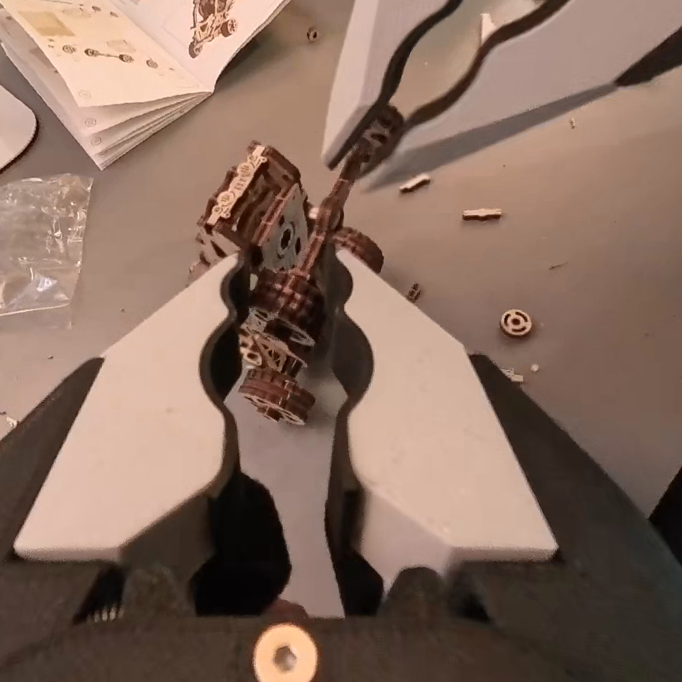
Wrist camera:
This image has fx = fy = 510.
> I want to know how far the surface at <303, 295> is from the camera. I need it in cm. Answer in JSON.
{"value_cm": 13}
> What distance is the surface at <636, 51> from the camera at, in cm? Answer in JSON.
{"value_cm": 10}
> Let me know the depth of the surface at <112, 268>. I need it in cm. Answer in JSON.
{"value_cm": 27}
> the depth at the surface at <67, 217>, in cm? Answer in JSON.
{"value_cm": 28}
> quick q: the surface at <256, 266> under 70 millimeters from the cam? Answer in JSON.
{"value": false}
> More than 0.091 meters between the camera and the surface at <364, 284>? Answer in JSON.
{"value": true}
